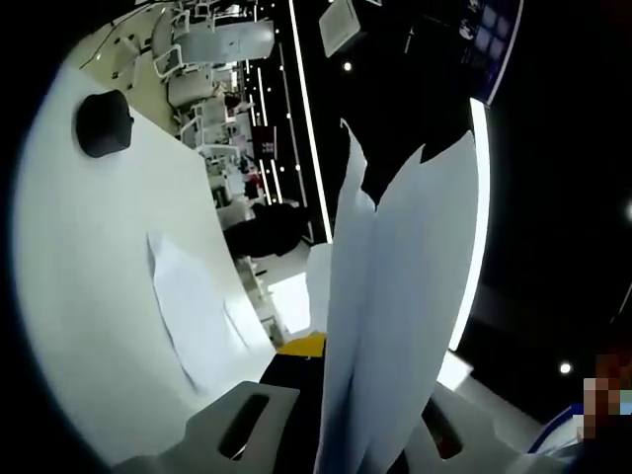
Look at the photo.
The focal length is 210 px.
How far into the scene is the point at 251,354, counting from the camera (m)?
Depth: 0.523 m.
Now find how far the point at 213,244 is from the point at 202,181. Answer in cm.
About 28.2 cm apart.
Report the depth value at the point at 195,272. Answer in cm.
The depth is 33.5 cm.
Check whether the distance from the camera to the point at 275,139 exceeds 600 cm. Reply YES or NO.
NO.
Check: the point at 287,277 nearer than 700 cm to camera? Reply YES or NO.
YES.
